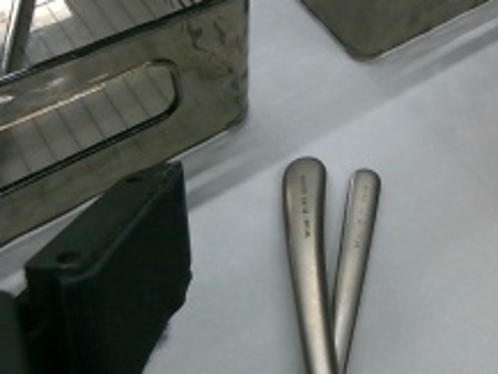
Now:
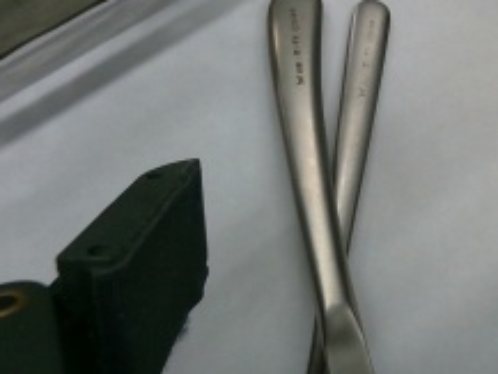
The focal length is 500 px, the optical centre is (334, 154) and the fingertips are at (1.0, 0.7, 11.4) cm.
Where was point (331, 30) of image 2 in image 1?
[333, 193]
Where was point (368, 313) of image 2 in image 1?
out of view
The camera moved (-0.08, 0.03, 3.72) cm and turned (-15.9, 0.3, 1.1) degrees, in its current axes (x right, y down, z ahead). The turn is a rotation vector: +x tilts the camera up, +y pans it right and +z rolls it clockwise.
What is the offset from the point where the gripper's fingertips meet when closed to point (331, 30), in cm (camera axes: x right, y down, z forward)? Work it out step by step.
In image 1: (333, 193)
Lens distortion: small
With the camera's turn undone = (333, 193) rotated by (15.9, -0.3, -1.1) degrees = (330, 53)
Shift in y = 53 − 30 = 23 px
Pixels from centre = 53 − 154 = -101 px
Depth = (focal length × move down − pixels from centre × move ahead) / shift = (500 × 0.03 − (-101) × 3.72) / 23 = (15 − (-375.72)) / 23 = 390.72 / 23 = 17.0 cm
Right of the camera = (x − centre x) × depth / focal length = (331 − 334) × 17.0 / 500 = -0.1 cm
Down from the camera = (y − centre y) × depth / focal length = (30 − 154) × 17.0 / 500 = -4.2 cm
Offset = (right, down, depth) − fingertips = (-0.1, -4.2, 17.0) − (1.0, 0.7, 11.4) = (-1.1, -4.9, 5.6) cm
Between the fingers? no
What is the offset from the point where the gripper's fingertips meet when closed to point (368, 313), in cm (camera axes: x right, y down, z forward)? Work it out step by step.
In image 1: out of view, so can't triangulate
Estimated depth ≈ 14.5 cm
Right of the camera = (x − centre x) × depth / focal length = (368 − 334) × 14.5 / 500 = 1.0 cm
Down from the camera = (y − centre y) × depth / focal length = (313 − 154) × 14.5 / 500 = 4.6 cm
Offset = (right, down, depth) − fingertips = (1.0, 4.6, 14.5) − (1.0, 0.7, 11.4) = (0.0, 3.9, 3.1) cm
Between the fingers? no
